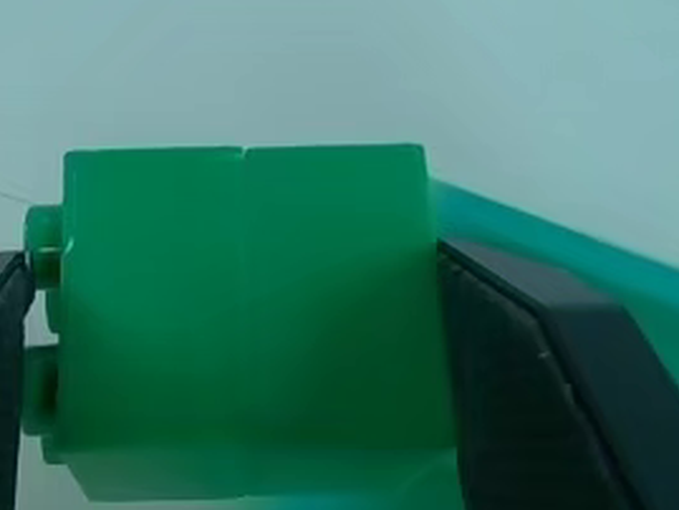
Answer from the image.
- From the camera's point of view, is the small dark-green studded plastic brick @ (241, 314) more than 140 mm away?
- No.
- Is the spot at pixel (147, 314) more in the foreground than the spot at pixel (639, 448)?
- No.
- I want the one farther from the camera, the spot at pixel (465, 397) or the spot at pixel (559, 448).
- That would be the spot at pixel (465, 397).
